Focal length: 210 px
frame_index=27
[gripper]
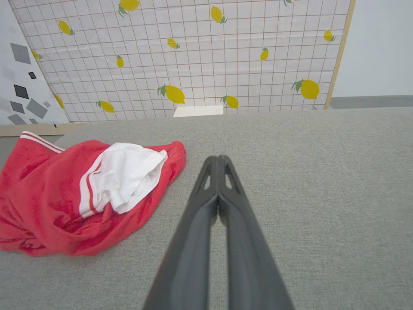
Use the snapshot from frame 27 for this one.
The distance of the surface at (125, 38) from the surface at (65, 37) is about 10 in.
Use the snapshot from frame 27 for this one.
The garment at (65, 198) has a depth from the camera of 8 in.
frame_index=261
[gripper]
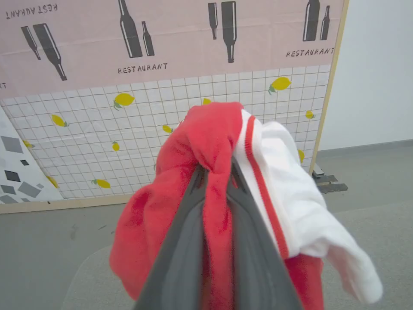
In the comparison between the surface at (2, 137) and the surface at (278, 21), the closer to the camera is the surface at (278, 21).
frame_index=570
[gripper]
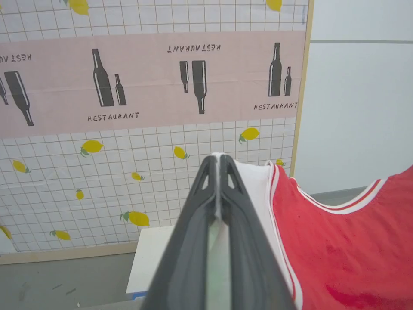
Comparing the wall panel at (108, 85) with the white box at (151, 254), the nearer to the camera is the wall panel.
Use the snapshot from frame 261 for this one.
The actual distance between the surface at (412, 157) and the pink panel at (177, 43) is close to 57 in.
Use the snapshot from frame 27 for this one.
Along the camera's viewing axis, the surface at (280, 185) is 11 in out.
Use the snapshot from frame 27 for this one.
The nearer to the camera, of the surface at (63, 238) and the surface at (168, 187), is the surface at (63, 238).
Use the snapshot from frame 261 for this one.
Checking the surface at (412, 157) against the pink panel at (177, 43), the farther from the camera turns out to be the surface at (412, 157).
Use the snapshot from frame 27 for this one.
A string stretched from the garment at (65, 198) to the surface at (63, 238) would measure 2 in.
